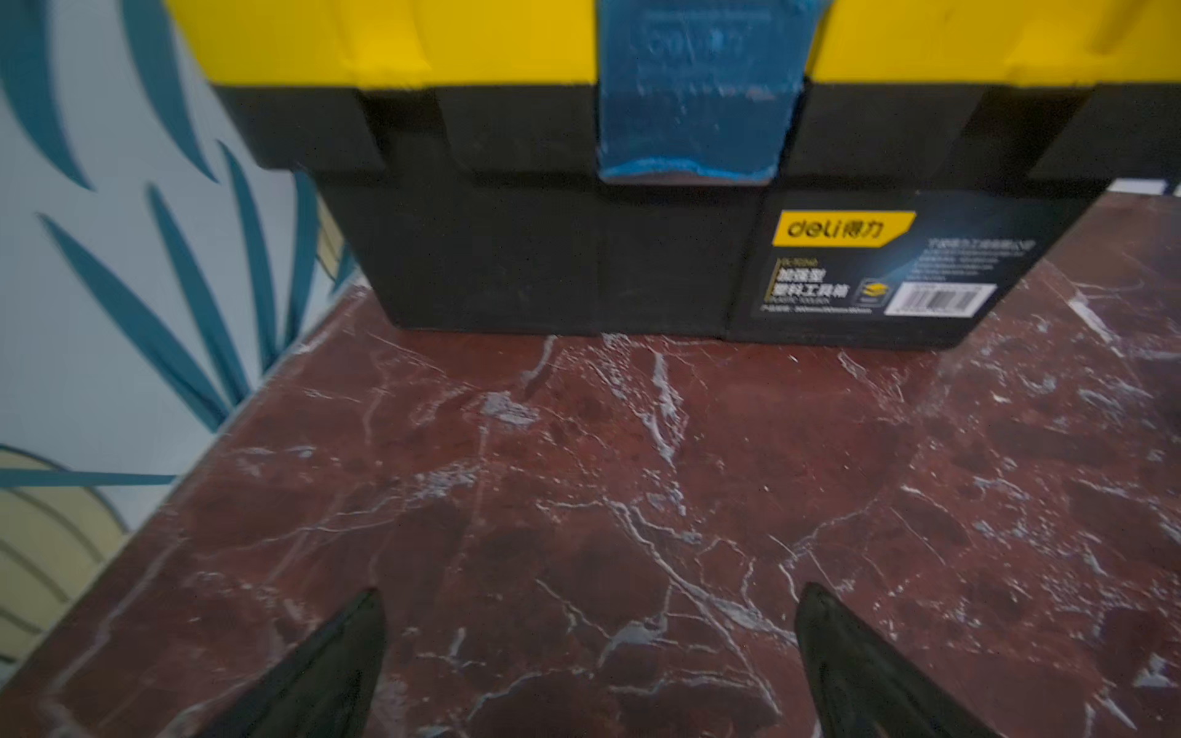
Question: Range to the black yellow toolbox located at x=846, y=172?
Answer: ~15.1 cm.

